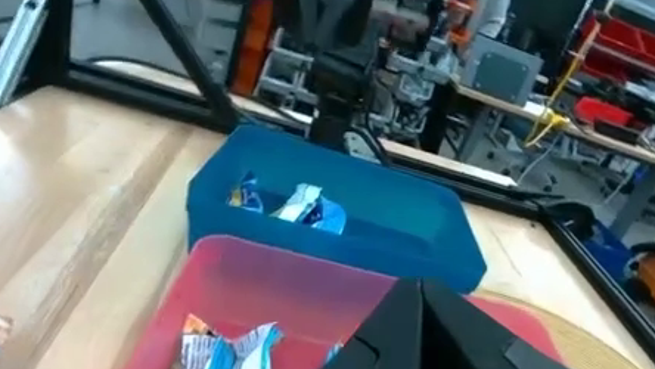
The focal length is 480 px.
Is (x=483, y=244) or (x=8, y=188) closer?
(x=8, y=188)

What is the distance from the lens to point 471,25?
1921 millimetres

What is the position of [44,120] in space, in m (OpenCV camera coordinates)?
(-0.281, -0.063, 0.506)

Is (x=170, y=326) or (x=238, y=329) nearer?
(x=170, y=326)

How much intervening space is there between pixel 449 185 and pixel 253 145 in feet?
0.971

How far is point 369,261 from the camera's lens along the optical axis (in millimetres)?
345

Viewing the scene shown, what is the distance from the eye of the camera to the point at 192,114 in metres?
0.603

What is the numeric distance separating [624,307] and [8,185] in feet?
1.965

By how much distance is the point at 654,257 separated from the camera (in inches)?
89.45

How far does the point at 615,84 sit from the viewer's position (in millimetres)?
2519

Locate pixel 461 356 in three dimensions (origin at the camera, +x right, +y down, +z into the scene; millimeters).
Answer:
(20, 25, 67)

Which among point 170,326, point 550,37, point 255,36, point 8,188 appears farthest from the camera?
point 550,37

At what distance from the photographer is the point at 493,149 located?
3.440 m

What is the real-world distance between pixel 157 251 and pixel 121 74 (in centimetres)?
34.9

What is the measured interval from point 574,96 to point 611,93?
7.66 inches

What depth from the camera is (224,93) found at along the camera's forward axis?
604 mm

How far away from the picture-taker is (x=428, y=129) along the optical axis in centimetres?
211.9

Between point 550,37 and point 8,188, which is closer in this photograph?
point 8,188

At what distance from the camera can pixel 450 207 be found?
0.485 meters

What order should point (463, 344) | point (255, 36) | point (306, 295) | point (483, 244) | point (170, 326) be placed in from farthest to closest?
point (255, 36), point (483, 244), point (306, 295), point (170, 326), point (463, 344)

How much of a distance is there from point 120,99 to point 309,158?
0.262m

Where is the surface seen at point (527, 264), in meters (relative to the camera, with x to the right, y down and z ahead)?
(0.235, 0.094, 0.535)

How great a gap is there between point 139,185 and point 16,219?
105 mm
